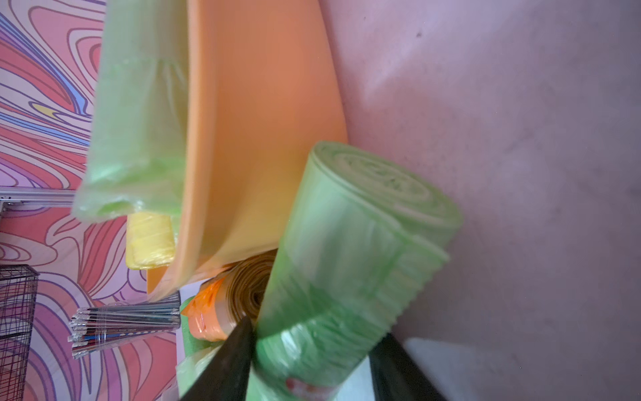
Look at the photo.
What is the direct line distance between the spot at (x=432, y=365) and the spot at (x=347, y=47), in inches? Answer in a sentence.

Going straight from the spot at (x=432, y=365) to the spot at (x=347, y=47) covers 5.0 in.

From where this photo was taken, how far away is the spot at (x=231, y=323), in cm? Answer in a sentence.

The z-distance from the camera to the spot at (x=231, y=323) is 12.6 cm.

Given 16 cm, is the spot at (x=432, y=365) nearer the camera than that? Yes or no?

Yes

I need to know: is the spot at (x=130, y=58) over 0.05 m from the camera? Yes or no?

Yes

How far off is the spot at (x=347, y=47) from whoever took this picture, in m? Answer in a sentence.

Along the camera's viewing axis, the spot at (x=347, y=47) is 0.106 m out.

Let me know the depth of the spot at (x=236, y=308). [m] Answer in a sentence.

In this image, the depth of the spot at (x=236, y=308) is roughly 0.124 m.

